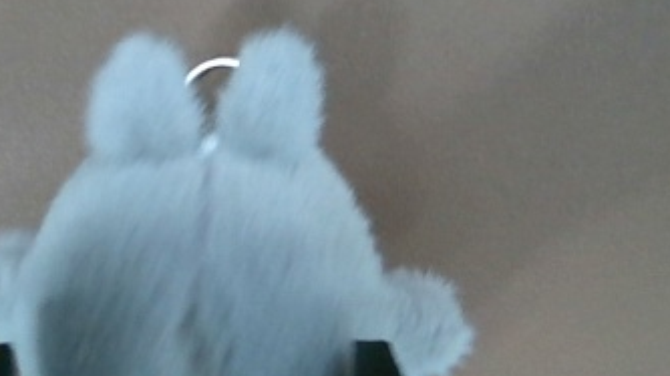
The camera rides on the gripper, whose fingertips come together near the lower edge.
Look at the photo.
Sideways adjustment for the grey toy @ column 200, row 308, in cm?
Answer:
0.4 cm to the right
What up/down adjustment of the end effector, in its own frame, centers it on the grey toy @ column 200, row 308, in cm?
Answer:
2.2 cm up
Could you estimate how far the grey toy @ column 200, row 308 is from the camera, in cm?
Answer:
14.2 cm
